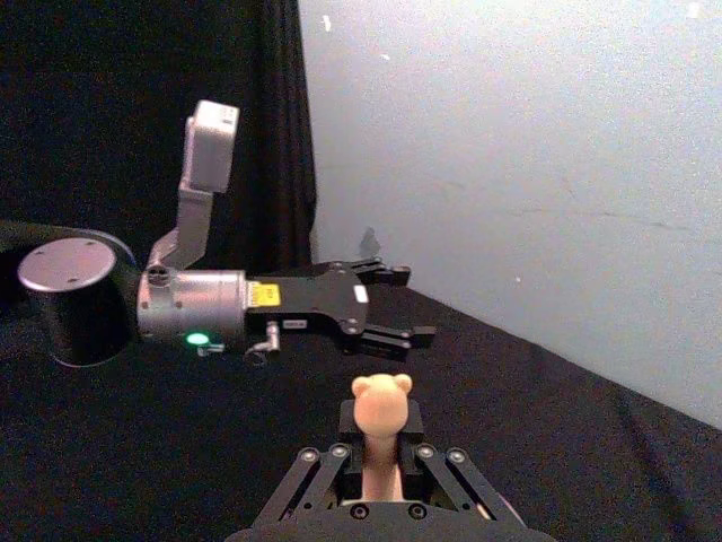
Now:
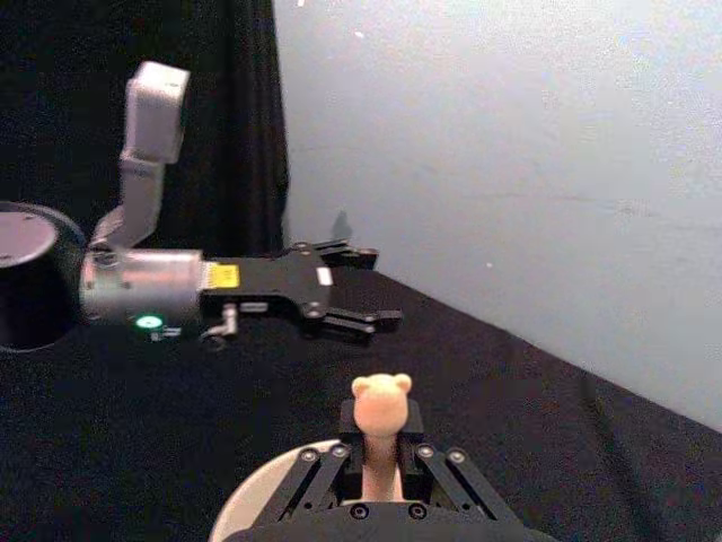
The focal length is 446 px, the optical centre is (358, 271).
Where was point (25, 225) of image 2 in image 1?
[88, 249]
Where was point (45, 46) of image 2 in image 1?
[91, 79]
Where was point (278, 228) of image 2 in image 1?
[306, 245]
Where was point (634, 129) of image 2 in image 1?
[663, 144]
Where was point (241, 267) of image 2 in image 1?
[282, 285]
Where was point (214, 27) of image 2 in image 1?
[245, 54]
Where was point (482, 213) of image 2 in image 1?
[510, 228]
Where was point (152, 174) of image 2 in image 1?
[206, 202]
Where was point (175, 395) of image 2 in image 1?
[217, 409]
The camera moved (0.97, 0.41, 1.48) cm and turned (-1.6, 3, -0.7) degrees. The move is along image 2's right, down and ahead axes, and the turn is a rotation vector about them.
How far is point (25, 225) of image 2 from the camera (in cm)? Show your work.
Match in image 1: (88, 249)
Lens distortion: small
With the camera's turn undone = (88, 249) rotated by (1.6, -3, 0.7) degrees = (55, 232)
Parallax in x = 55 - 25 = 30 px
Pixels from centre = 55 - 358 = -303 px
Depth = (focal length · move right - pixels from centre · move ahead) / parallax = (446 · 0.97 - (-303) · 1.48) / 30 = (432.62 - (-448.44)) / 30 = 881.06 / 30 = 29.4 cm
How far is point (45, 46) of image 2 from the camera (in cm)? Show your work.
Match in image 1: (91, 79)
Lens distortion: small
With the camera's turn undone = (91, 79) rotated by (1.6, -3, 0.7) degrees = (57, 54)
Parallax in x = 57 - 45 = 12 px
Pixels from centre = 57 - 358 = -301 px
Depth = (focal length · move right - pixels from centre · move ahead) / parallax = (446 · 0.97 - (-301) · 1.48) / 12 = (432.62 - (-445.48)) / 12 = 878.1 / 12 = 73.2 cm
